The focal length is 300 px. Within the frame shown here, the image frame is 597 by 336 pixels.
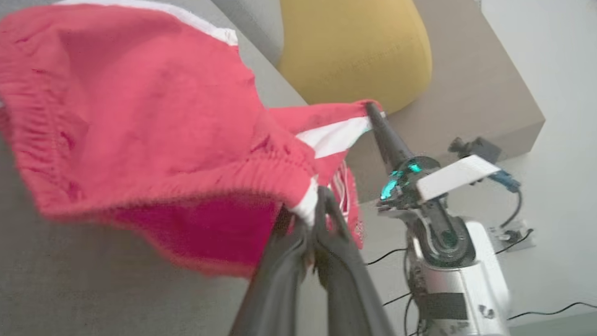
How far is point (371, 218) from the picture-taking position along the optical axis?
1134 mm

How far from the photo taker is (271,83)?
54.0cm

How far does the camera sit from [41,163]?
0.454ft

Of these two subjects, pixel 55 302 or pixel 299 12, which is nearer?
pixel 55 302

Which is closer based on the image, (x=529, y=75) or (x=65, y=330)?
(x=65, y=330)

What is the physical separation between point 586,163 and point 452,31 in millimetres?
603

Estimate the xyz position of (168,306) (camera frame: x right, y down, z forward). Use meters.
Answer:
(-0.090, 0.096, 0.209)

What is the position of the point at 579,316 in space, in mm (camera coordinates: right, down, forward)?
(771, 408, 764)

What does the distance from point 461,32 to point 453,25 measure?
0.136ft

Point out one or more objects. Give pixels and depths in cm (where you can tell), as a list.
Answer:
- yellow cushion (346, 13): 80.6 cm
- waistband (161, 186)

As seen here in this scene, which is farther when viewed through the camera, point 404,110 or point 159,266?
point 404,110

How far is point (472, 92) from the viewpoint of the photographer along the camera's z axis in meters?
0.90

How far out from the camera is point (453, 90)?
0.93 metres

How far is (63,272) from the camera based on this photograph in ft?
0.52

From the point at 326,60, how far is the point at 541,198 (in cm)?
81.1

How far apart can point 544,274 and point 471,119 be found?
519mm

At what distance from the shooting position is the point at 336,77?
0.78m

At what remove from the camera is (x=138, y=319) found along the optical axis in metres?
0.19
